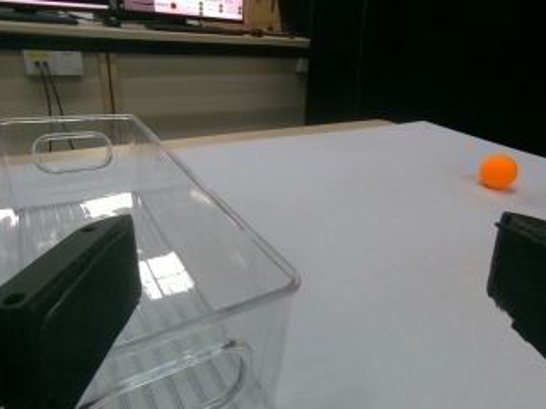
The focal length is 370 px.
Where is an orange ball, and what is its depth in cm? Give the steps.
Pixel: (499, 167)
Opposite edges: (499, 154), (499, 188)
Span in the image = 188 - 154 = 34 px
Actual span: about 3.9 cm
Depth = focal length * actual span / span in the image = 370 * 3.9 / 34 = 42.4 cm
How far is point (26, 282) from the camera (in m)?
0.06
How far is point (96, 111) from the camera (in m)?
1.41
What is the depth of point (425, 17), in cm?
114.9
